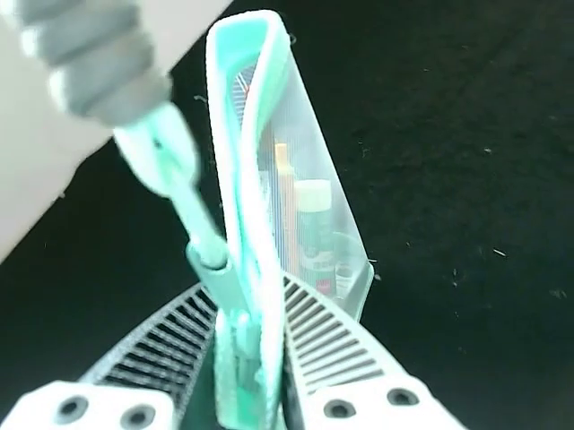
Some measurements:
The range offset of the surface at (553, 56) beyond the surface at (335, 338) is 23.8 cm.
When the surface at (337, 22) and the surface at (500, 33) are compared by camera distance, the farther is the surface at (337, 22).
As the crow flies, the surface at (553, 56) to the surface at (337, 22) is 22.0 cm.
